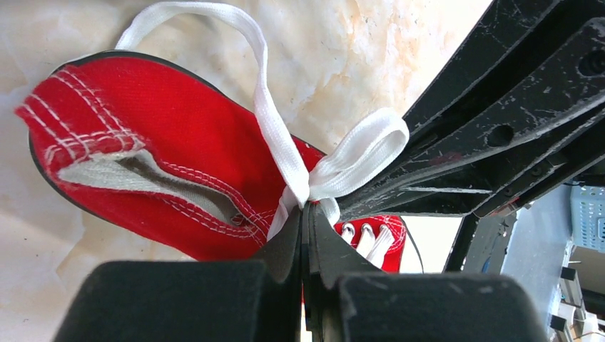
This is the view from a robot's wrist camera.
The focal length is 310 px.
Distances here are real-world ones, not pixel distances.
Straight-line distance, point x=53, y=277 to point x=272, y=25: 16 cm.
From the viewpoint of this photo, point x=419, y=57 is 29 cm away.
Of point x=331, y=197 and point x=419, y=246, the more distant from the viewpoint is point x=419, y=246.
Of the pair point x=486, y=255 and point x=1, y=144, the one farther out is point x=486, y=255.
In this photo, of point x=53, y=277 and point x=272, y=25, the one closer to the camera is point x=53, y=277.
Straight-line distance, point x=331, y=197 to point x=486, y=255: 38 cm.
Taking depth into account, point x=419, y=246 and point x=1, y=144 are 31 cm apart.
